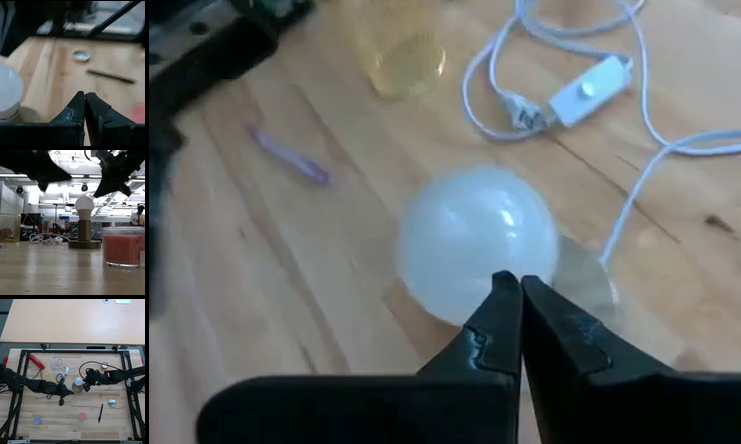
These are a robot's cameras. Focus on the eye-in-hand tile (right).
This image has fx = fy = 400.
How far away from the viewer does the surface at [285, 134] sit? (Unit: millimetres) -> 416
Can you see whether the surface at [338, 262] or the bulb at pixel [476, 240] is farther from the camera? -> surface at [338, 262]
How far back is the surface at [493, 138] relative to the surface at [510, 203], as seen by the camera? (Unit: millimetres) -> 190
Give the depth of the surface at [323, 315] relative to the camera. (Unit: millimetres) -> 311
